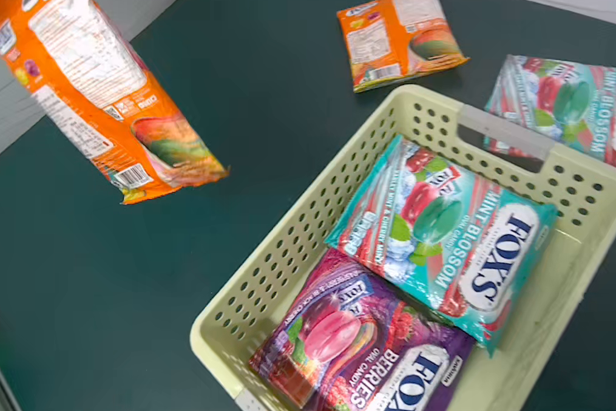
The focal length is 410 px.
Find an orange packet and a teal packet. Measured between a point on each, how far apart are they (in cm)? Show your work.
Orange packet: at (47, 27), depth ≈ 26.1 cm
Teal packet: at (435, 227), depth ≈ 35.6 cm
Gap in the image plane ≈ 30.5 cm
Depth gap = 35.6 - 26.1 = 9.5 cm
Straight-line distance = √(gap in the image plane² + depth gap²) = √(30.5² + 9.5²) = 31.9 cm
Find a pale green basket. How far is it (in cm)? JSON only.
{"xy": [588, 189], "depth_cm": 33.4}
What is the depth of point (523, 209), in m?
0.351
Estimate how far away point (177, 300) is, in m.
0.453
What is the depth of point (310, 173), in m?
0.491
